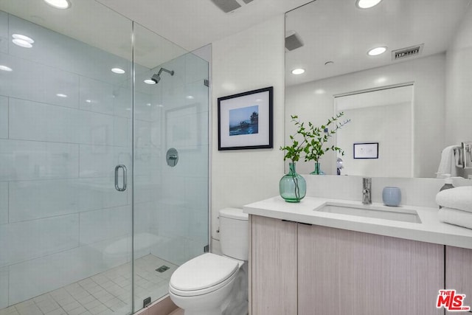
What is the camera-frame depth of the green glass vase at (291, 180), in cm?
140.5
